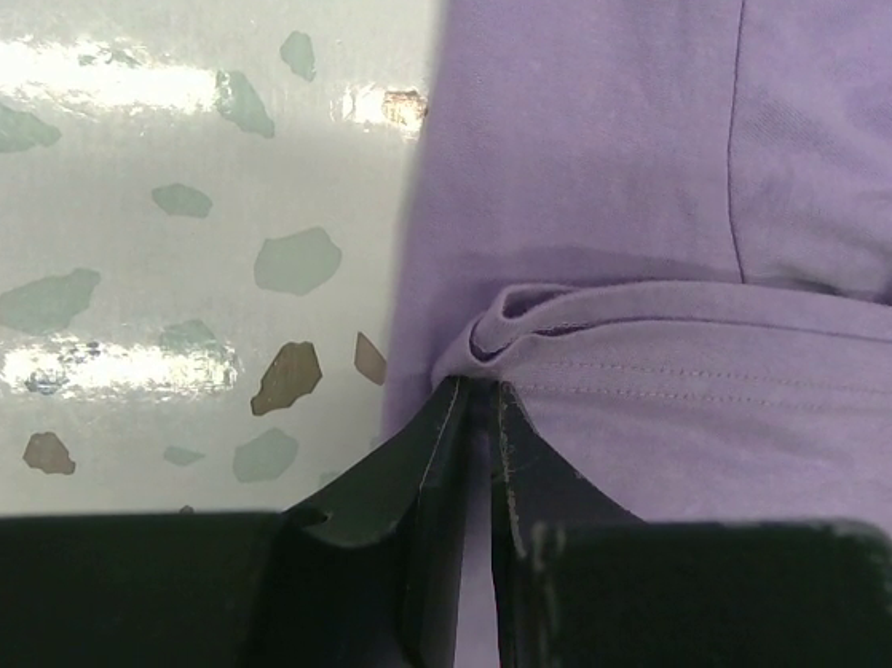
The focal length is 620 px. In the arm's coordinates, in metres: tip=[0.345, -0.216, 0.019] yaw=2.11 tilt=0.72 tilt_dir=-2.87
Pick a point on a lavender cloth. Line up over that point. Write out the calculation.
Lavender cloth: pixel (696, 102)
Where the gripper would land: (477, 391)
Error right in the image ≈ 0.056 m
Error up in the image ≈ 0.070 m
Image right, in the arm's axes = (cos(yaw), sin(yaw)) = (cos(2.11), sin(2.11)) = (-0.513, 0.858)
Image up, in the arm's axes = (-sin(yaw), cos(yaw)) = (-0.858, -0.513)
Move = error right × image right + error up × image up = 0.056 × (-0.513, 0.858) + 0.070 × (-0.858, -0.513) = (-0.089, 0.012) m
Goal = tip + move = (0.345, -0.216) + (-0.089, 0.012) = (0.256, -0.204) m
Distance to move = √((-0.089)² + 0.012²) = 0.090 m
Already lined up (within 0.02 m)? 0.090 ≥ 0.02, so no
